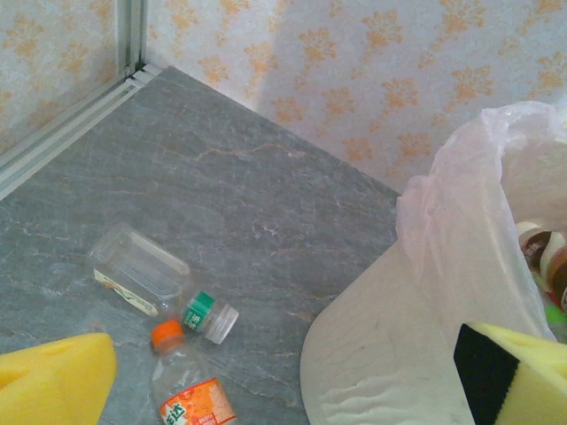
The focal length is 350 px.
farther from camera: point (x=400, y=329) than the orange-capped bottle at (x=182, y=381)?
No.
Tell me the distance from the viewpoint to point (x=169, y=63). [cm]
61.9 centimetres.
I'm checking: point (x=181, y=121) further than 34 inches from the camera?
No.
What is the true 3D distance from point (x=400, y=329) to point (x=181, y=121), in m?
0.457 metres.
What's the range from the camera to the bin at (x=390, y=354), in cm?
24.2 centimetres.
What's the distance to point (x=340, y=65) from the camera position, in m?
0.519 metres.
